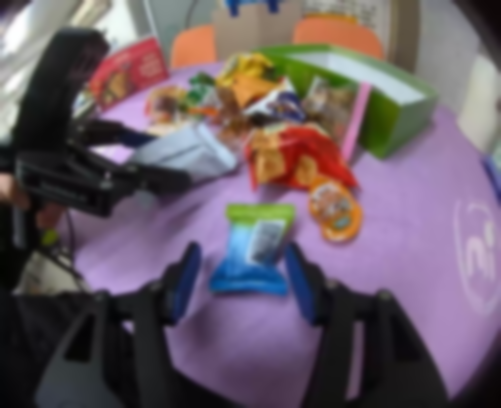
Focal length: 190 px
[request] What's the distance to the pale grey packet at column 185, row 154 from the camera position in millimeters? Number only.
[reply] 160
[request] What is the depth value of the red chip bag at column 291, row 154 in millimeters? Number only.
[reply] 139
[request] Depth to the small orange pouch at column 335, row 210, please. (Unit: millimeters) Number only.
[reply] 121
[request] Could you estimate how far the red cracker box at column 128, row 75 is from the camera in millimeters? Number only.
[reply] 392
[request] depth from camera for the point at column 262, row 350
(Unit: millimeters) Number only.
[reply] 89
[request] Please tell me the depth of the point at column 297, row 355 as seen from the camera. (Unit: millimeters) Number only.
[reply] 83
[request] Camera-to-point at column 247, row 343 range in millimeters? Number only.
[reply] 93
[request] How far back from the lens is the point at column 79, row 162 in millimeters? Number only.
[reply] 94
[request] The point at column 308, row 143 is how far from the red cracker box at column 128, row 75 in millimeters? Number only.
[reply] 544
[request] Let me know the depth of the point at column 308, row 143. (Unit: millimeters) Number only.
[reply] 132
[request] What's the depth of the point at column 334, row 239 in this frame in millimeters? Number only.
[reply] 118
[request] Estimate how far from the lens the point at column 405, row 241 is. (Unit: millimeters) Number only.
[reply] 111
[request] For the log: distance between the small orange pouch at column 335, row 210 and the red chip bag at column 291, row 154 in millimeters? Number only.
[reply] 52
